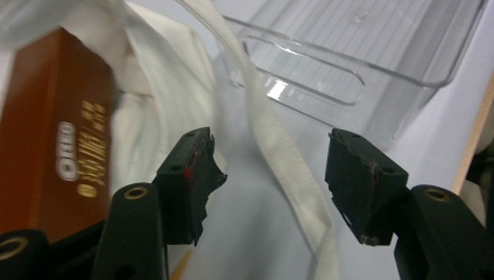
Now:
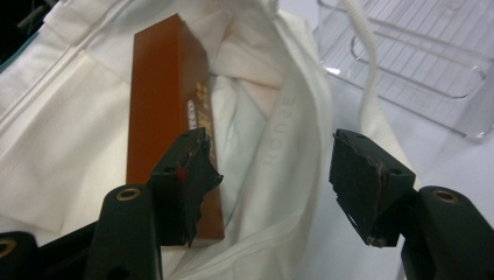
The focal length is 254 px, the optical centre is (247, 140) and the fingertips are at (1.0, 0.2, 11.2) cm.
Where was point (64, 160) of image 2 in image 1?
out of view
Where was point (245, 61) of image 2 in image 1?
[147, 75]
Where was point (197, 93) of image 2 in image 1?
[83, 113]
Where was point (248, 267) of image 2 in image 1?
out of view
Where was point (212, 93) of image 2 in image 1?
[116, 112]
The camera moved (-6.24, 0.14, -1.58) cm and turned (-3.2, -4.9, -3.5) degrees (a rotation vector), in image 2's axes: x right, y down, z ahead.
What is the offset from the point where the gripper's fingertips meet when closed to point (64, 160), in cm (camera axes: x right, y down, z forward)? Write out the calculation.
Same point in image 1: out of view, so can't triangulate
Estimated depth ≈ 22.8 cm
Right of the camera ≈ -16.6 cm
Down from the camera ≈ 1.8 cm
From the fingertips = (right, down, depth) - fingertips = (-16.6, 1.8, 22.8) - (1.0, 0.2, 11.2) = (-17.6, 1.6, 11.6) cm
Between the fingers? no
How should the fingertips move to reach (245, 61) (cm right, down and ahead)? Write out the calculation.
Same point in image 1: (147, 75)
Lens distortion: small
Corrected for the turn = (147, 75) rotated by (3.2, 4.9, 3.5) degrees = (174, 56)
Disparity in x = 174 - 245 = -71 px
Pixels from centre = 174 - 247 = -73 px
Depth = (focal length · move right - pixels from centre · move ahead) / disparity = (254 · (-6.24) - (-73) · (-1.58)) / (-71) = (-1584.96 - 115.34) / (-71) = -1700.3 / (-71) = 23.9 cm
Right of the camera = (x - centre x) · depth / focal length = (245 - 247) · 23.9 / 254 = -0.2 cm
Down from the camera = (y - centre y) · depth / focal length = (61 - 140) · 23.9 / 254 = -7.4 cm
From the fingertips = (right, down, depth) - fingertips = (-0.2, -7.4, 23.9) - (1.0, 0.2, 11.2) = (-1.2, -7.6, 12.7) cm
Between the fingers? no
